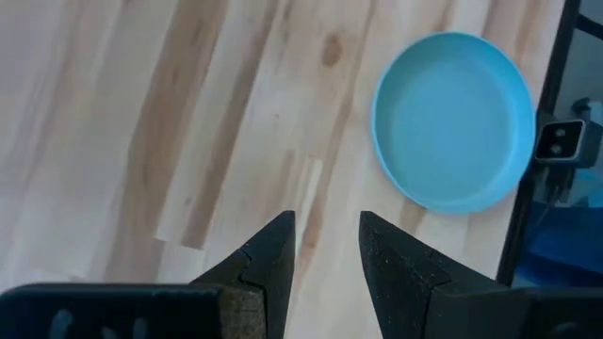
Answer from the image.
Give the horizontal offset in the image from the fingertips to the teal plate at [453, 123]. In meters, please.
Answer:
0.151 m to the right, approximately.
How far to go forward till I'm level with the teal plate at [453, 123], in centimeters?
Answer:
About 23.2 cm, forward only.
